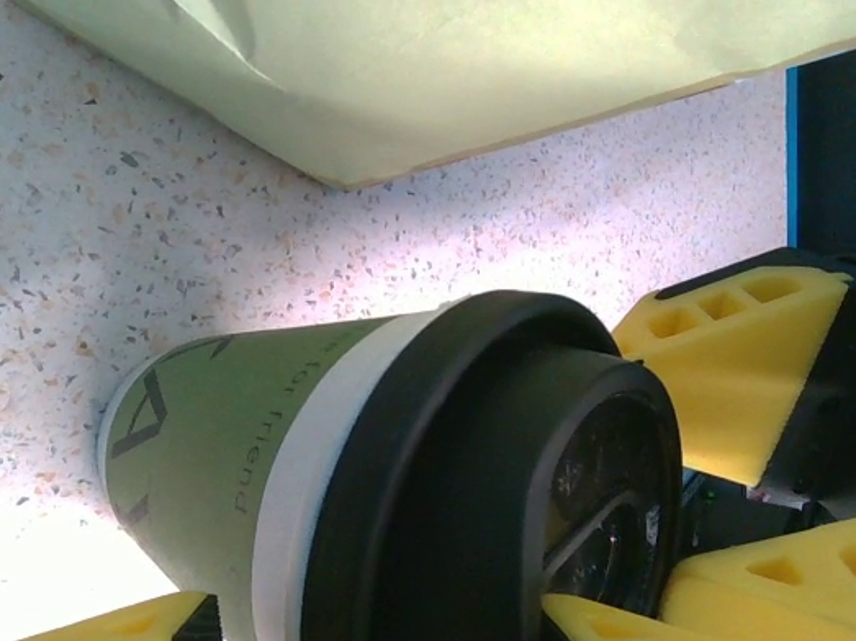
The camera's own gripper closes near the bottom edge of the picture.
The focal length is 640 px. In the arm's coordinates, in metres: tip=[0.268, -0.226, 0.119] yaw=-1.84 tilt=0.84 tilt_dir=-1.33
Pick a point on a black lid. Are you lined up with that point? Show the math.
Black lid: at (493, 542)
Going straight down, the gripper lands at: (370, 625)
Error right in the picture ≈ 0.002 m
Error up in the picture ≈ 0.017 m
Picture right, in the arm's axes = (cos(yaw), sin(yaw)) = (cos(-1.84), sin(-1.84)) = (-0.266, -0.964)
Picture up, in the arm's axes = (-sin(yaw), cos(yaw)) = (0.964, -0.266)
Move = error right × picture right + error up × picture up = 0.002 × (-0.266, -0.964) + 0.017 × (0.964, -0.266) = (0.016, -0.006) m
New position = tip + move = (0.268, -0.226) + (0.016, -0.006) = (0.284, -0.232) m
Length of the move = √(0.016² + (-0.006)²) = 0.017 m
Lined up (within 0.02 m)? 0.017 < 0.02, so yes
